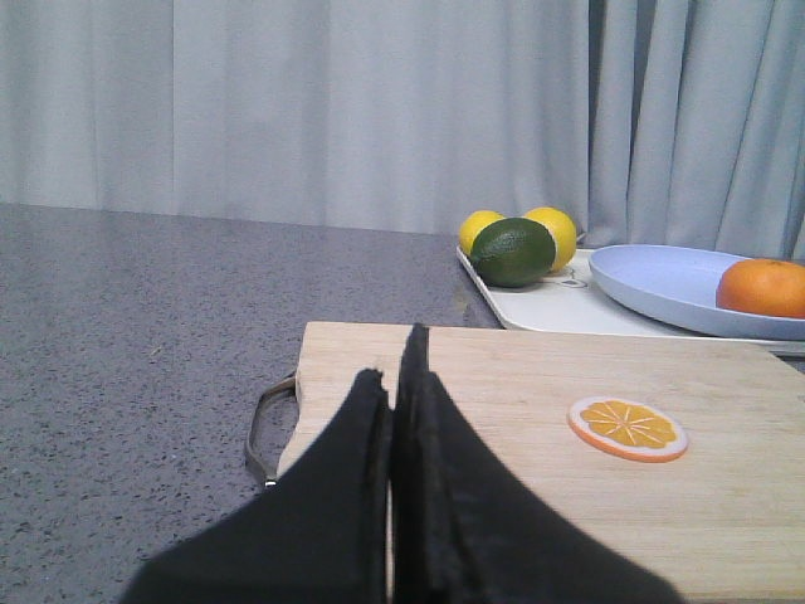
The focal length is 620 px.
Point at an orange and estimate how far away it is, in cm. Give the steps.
Pixel: (761, 286)
Edges: (759, 313), (765, 259)
Span in pixels = √((765 - 759)² + (313 - 259)²) = 54 px
Real span ≈ 4.5 cm
Depth = focal length · real span / span in pixels = 620 · 4.5 / 54 = 51.7 cm
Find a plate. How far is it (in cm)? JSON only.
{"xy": [663, 282], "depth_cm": 63.9}
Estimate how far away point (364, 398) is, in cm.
10.4
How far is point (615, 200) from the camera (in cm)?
79.5
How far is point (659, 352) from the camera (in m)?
0.423
